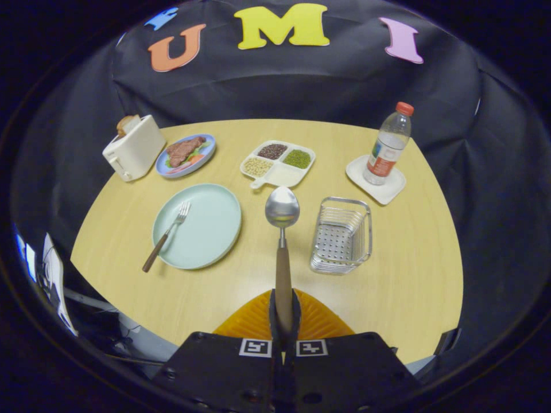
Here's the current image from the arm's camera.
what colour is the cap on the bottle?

the bottle cap is red.

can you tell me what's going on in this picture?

a gripper is holding a spoon over a light wooden table set with a plate and fork, some food, a wire basket, a toaster and a bottle, with colourful letters on the dark backdrop behind.

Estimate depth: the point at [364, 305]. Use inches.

9.3

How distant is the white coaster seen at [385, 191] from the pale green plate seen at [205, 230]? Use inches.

16.0

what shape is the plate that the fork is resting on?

it's round.

